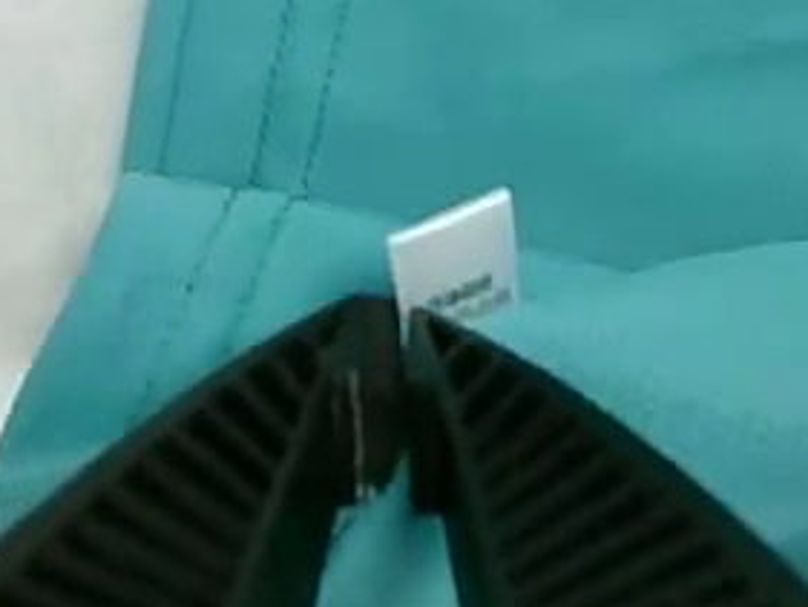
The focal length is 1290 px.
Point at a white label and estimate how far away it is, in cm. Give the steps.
Location: (455, 260)
Edges: (388, 275), (517, 244)
Span in the image = sqrt((517 - 388)^2 + (275 - 244)^2) = 133 px
Real span ≈ 1.7 cm
Depth = focal length * real span / span in the image = 1290 * 1.7 / 133 = 16.5 cm
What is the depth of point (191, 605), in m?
0.090
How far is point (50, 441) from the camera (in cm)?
16.7
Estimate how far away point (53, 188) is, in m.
0.175
